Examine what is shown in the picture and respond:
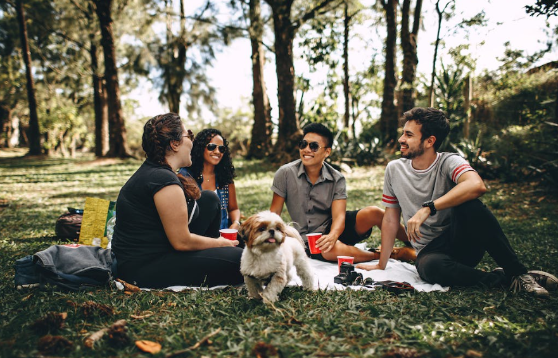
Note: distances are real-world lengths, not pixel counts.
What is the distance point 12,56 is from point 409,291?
29.5 metres

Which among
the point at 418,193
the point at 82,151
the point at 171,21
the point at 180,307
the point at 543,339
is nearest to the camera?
the point at 543,339

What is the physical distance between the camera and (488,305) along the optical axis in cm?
267

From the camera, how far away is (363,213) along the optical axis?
162 inches

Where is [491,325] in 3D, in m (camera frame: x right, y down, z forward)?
(1.42, 0.98, 2.32)

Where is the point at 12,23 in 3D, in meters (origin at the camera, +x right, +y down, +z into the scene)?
(-16.47, -9.63, 21.61)

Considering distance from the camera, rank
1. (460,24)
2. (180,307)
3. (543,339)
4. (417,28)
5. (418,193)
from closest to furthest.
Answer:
(543,339) → (180,307) → (418,193) → (460,24) → (417,28)

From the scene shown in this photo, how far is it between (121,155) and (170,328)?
17.8 metres

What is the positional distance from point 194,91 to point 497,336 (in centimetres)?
2115

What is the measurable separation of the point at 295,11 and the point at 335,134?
667 cm

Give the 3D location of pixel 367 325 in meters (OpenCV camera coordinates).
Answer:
(0.60, 0.99, 2.34)

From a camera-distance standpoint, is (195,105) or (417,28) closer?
(417,28)

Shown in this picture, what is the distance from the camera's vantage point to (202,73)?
67.7 feet

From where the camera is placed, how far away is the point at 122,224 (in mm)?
2916

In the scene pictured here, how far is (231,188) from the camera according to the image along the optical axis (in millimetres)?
4524

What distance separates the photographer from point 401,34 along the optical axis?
14.2 metres

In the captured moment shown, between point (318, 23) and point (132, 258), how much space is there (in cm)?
1422

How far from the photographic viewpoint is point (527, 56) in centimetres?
1039

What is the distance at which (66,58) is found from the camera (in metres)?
22.8

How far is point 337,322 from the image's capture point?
7.83 ft

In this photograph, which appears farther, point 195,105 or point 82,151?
point 82,151

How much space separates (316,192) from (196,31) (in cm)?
1684

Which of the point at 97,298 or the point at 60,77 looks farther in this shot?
the point at 60,77
